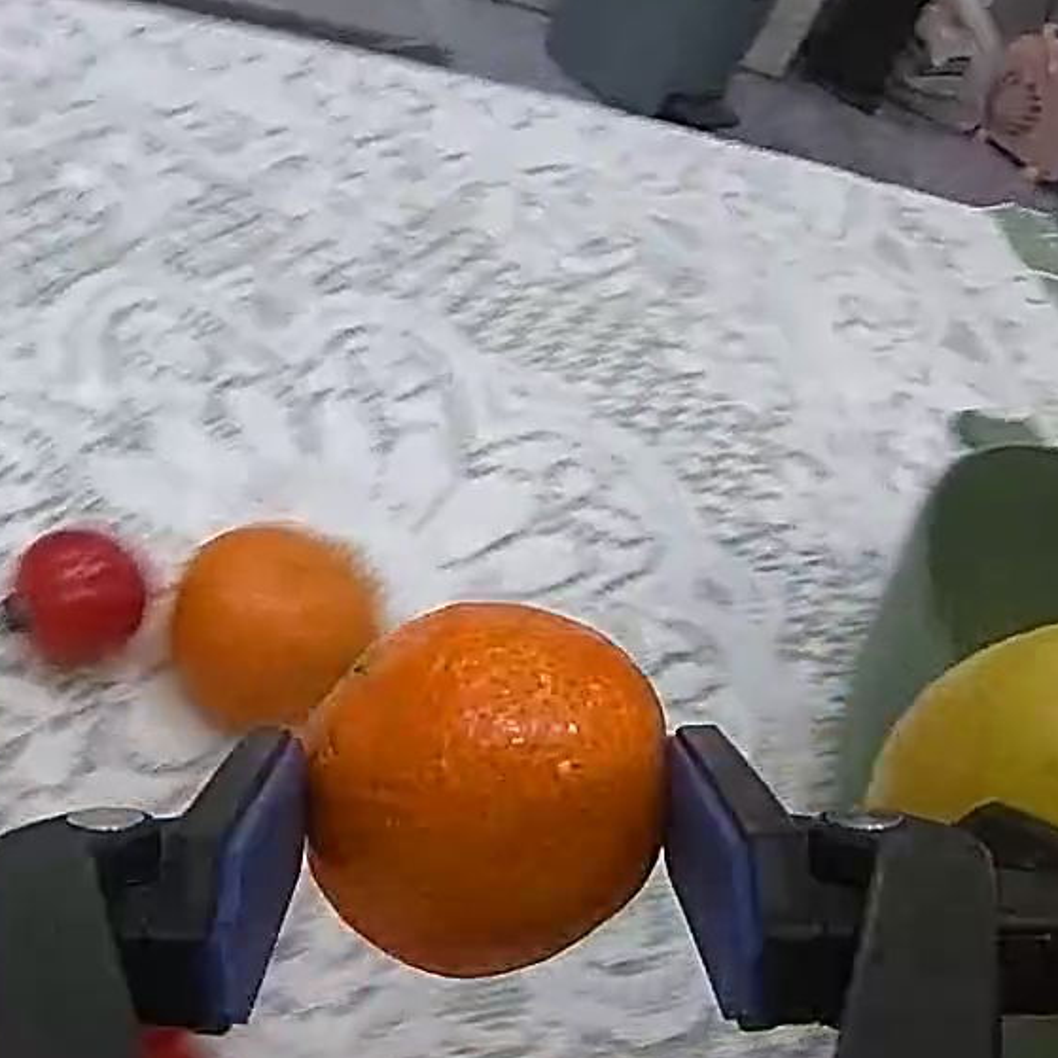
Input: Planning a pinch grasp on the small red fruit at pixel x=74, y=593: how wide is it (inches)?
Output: About 1.2 in, judging by the image.
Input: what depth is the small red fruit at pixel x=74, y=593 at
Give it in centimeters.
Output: Its depth is about 29.1 cm.
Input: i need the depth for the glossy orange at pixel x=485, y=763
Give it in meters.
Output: Somewhere near 0.142 m.
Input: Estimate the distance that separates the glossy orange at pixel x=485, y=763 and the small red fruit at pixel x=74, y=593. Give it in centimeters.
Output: approx 17.3 cm
